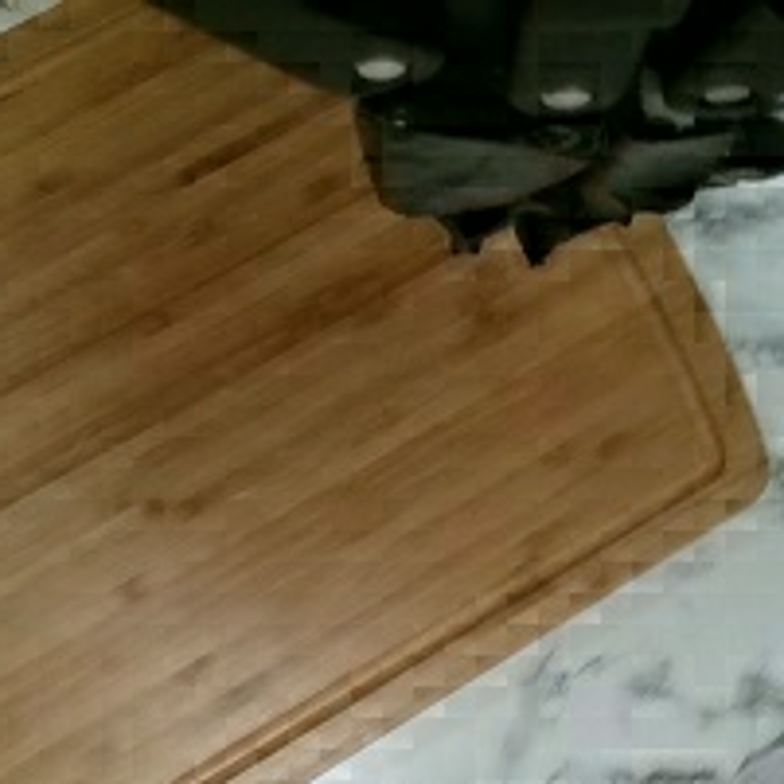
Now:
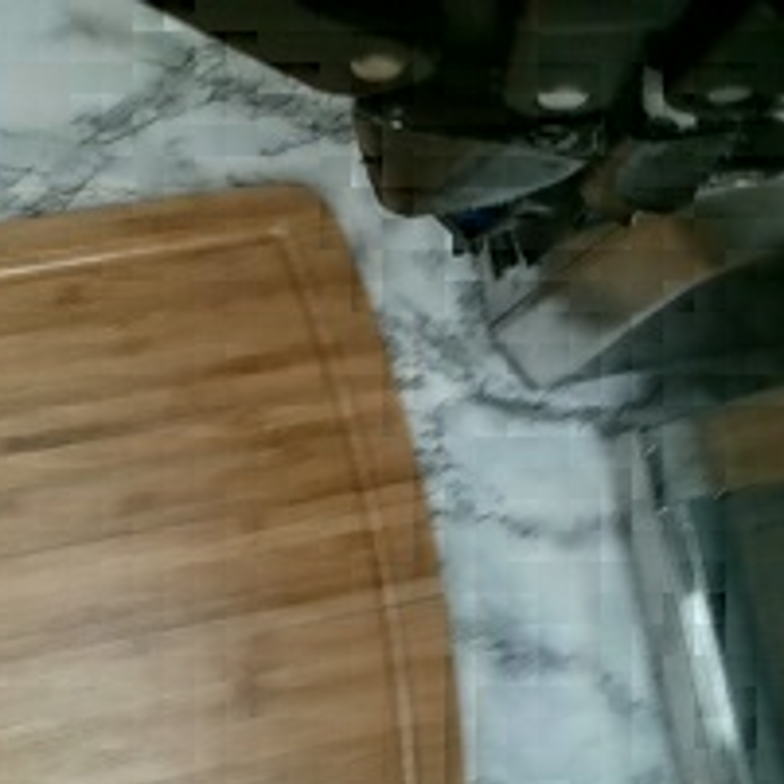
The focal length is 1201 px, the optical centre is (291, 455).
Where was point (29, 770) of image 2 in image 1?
[318, 451]
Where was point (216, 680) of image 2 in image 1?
[457, 318]
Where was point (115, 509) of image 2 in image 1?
[303, 199]
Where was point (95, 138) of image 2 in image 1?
out of view
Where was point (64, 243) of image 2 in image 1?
out of view
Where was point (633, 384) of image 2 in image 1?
out of view
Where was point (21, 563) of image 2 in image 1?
[238, 274]
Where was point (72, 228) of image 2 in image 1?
out of view
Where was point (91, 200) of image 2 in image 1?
out of view
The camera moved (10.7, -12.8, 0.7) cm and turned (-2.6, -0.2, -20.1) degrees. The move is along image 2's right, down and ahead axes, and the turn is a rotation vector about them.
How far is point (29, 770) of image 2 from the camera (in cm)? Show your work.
In image 1: (318, 451)
Lens distortion: small
Without the rotation = (318, 451) rotated by (2.6, 0.2, 20.1) degrees = (331, 408)
Shift in y = 408 - 770 = -362 px
Pixels from centre = 408 - 455 = -47 px
Depth = (focal length * move down - pixels from centre * move ahead) / shift = (1201 * (-12.8) - (-47) * 0.7) / (-362) = (-15372.8 - (-32.9)) / (-362) = -15339.9 / (-362) = 42.4 cm
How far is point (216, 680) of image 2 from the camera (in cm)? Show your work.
In image 1: (457, 318)
Lens distortion: small
Without the rotation = (457, 318) rotated by (2.6, 0.2, 20.1) degrees = (509, 330)
Shift in y = 330 - 680 = -350 px
Pixels from centre = 330 - 455 = -125 px
Depth = (focal length * move down - pixels from centre * move ahead) / shift = (1201 * (-12.8) - (-125) * 0.7) / (-350) = (-15372.8 - (-87.5)) / (-350) = -15285.3 / (-350) = 43.7 cm
